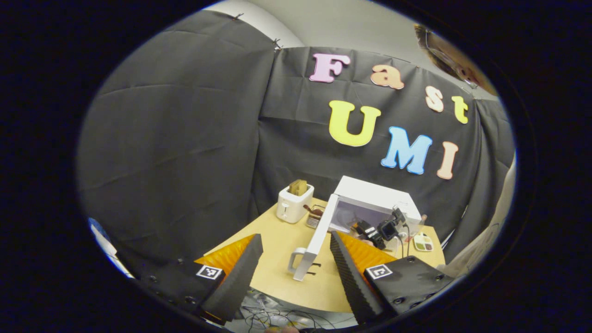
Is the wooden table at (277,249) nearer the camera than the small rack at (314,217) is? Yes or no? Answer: yes
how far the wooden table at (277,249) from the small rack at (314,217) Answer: 26.6 cm
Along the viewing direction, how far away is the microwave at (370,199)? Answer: 58.4 cm
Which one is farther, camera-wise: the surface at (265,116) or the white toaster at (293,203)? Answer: the surface at (265,116)
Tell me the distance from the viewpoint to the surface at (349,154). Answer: 96.1 cm
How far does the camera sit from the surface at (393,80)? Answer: 71.5 cm
